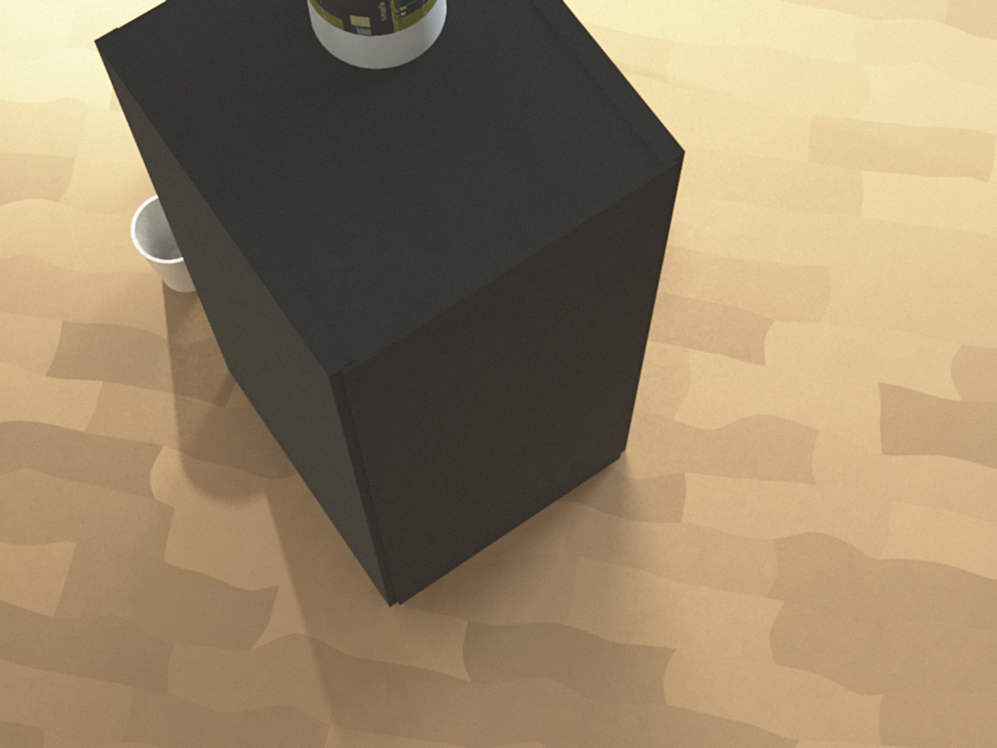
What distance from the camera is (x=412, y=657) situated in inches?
64.71

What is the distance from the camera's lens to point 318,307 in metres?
1.105

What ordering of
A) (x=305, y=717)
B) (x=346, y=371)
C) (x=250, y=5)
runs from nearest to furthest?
(x=346, y=371) < (x=250, y=5) < (x=305, y=717)

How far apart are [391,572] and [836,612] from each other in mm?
415

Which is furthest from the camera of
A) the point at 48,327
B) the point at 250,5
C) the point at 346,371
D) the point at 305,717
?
the point at 48,327

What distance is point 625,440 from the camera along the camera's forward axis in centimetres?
167.6

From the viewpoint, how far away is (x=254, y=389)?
1602 millimetres

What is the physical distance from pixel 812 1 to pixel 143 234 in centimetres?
72.4

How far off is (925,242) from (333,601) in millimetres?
672

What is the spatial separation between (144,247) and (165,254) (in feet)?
0.203

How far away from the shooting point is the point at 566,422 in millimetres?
1487

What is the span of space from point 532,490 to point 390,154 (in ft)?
1.748

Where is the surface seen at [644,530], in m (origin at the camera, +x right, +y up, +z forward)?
(0.135, -0.145, 1.684)

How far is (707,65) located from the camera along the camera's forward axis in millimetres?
1853

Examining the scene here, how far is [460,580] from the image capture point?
1.668 meters

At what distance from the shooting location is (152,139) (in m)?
1.193

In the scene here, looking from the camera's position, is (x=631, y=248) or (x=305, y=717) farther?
(x=305, y=717)

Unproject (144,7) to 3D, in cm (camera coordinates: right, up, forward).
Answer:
(-36.5, 37.8, 187.9)

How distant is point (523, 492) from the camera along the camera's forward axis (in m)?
1.593

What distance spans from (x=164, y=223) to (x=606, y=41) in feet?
1.606

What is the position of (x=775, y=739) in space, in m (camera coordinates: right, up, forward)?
(0.246, -0.324, 1.617)

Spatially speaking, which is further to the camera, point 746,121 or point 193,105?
point 746,121

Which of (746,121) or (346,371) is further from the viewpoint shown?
(746,121)
